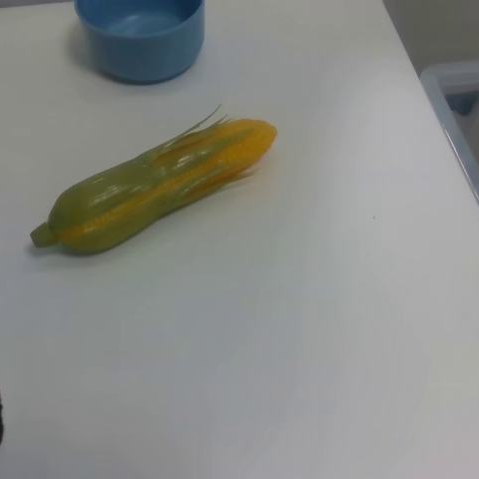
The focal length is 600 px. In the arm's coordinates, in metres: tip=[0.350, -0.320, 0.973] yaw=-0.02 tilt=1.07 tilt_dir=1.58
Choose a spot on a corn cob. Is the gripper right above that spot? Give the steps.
Corn cob: at (154, 189)
Spot straight below the gripper: below the picture
Gap right in the picture: about -0.075 m
Gap up in the picture: about 0.250 m
Picture right, in the arm's axes = (cos(yaw), sin(yaw)) = (cos(-0.02), sin(-0.02)) = (1.000, -0.020)
Picture up, in the arm's axes = (-sin(yaw), cos(yaw)) = (0.020, 1.000)
Move = gap right * picture right + gap up * picture up = -0.075 * (1.000, -0.020) + 0.250 * (0.020, 1.000) = (-0.070, 0.252) m
Goal = tip + move = (0.350, -0.320) + (-0.070, 0.252) = (0.280, -0.068) m
Distance to move = sqrt((-0.070)^2 + 0.252^2) = 0.262 m
Lined up (within 0.02 m)? 0.262 >= 0.02, so no
